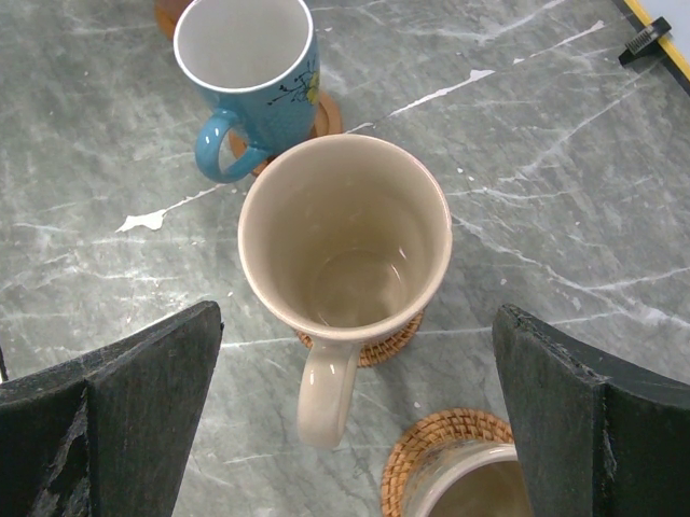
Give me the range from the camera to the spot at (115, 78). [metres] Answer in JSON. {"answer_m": 0.407}
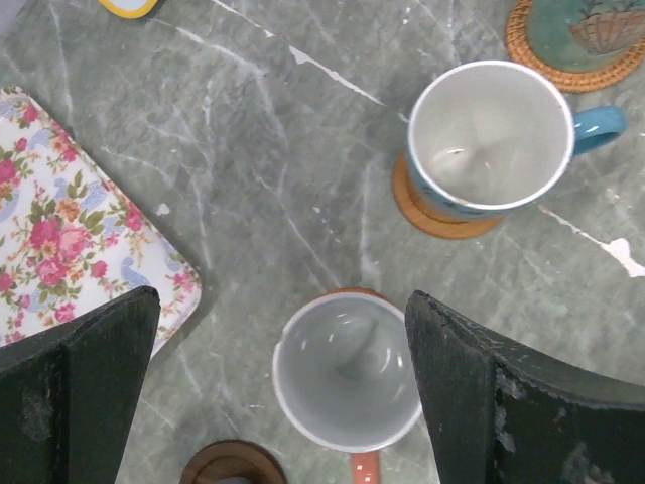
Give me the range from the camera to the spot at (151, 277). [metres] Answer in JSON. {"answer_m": 0.363}
